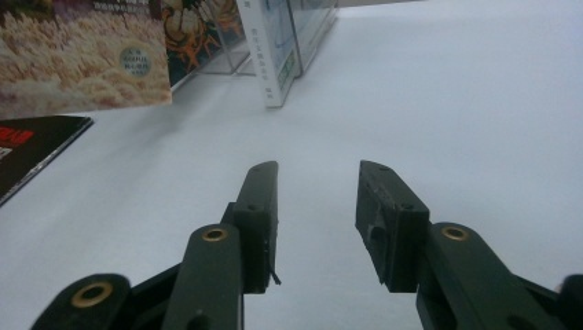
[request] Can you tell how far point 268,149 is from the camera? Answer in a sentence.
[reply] Its depth is about 23.5 centimeters.
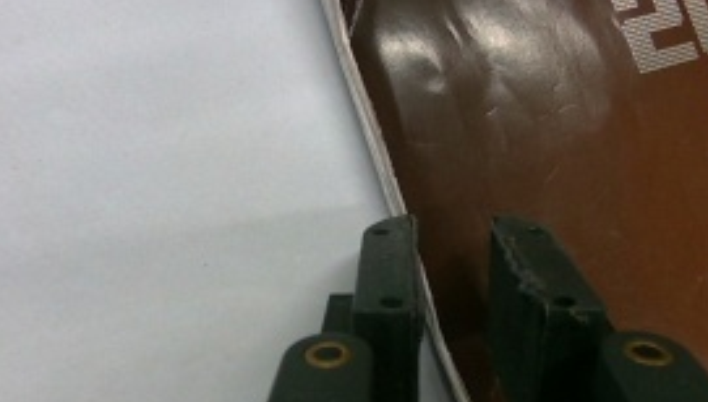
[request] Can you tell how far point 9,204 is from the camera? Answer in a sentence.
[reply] Its depth is about 10.2 centimeters.
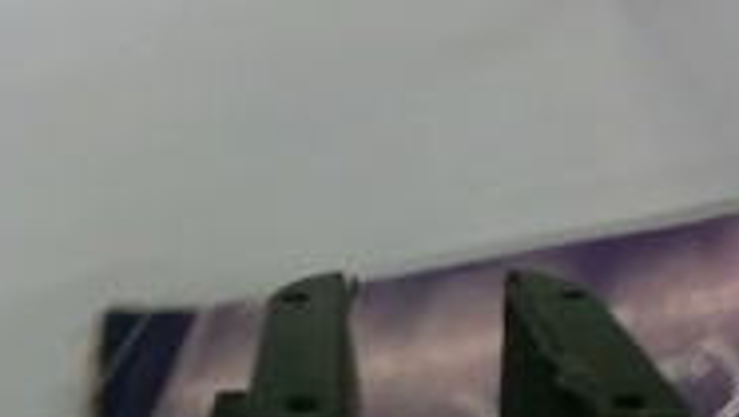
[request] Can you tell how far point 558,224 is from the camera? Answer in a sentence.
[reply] Its depth is about 16.6 centimeters.
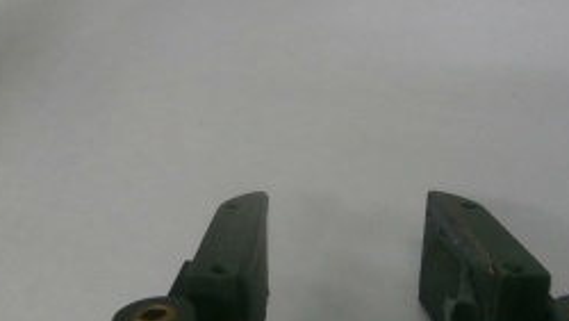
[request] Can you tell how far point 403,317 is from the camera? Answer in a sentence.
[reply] Its depth is about 10.9 centimeters.
